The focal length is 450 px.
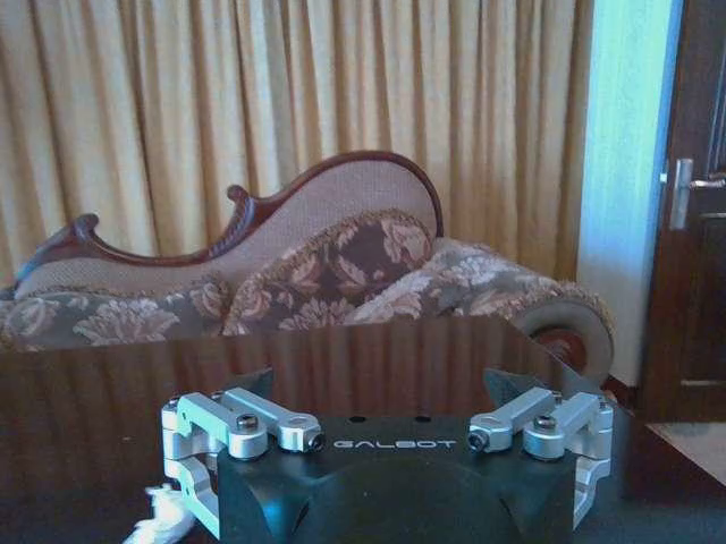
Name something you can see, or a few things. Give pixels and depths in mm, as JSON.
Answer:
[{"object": "wad", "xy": [160, 515], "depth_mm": 272}]

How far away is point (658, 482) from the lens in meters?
0.313

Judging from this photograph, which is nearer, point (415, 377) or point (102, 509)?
point (102, 509)

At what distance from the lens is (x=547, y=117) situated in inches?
92.70

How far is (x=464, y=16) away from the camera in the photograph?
2172 mm

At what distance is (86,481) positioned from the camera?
33.0 cm

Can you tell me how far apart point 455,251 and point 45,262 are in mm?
1502

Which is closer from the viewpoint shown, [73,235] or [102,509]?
[102,509]

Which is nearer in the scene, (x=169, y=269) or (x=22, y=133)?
(x=169, y=269)

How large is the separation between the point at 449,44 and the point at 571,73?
668 millimetres

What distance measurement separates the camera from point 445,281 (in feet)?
4.129

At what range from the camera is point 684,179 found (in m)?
1.496

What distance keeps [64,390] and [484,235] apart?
2260 millimetres

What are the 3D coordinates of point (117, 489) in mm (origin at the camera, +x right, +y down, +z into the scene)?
(-176, 157, 320)

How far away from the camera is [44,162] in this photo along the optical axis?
80.31 inches

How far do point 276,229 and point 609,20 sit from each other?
1.568 meters

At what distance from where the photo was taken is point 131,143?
2053mm

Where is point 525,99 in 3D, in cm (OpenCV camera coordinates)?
(87.4, -92.2, 231.4)
